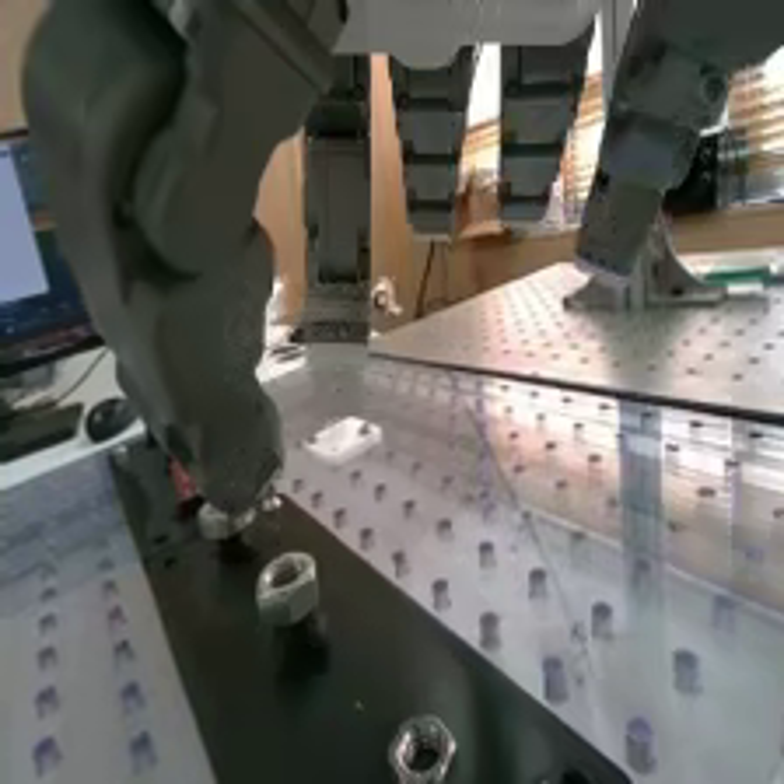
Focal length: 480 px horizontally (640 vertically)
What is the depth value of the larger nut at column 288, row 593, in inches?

5.8 in.

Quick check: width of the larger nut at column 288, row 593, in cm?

1.9 cm.

